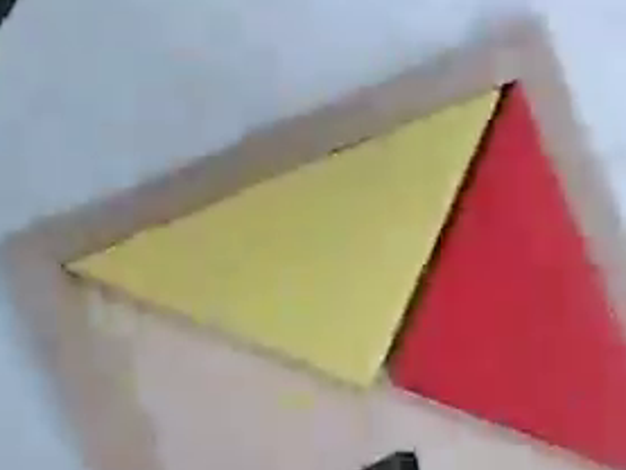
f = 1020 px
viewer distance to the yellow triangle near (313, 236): 0.223 meters
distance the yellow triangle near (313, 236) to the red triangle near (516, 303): 0.046 meters
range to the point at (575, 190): 0.218 meters
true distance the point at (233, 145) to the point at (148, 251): 0.029 meters
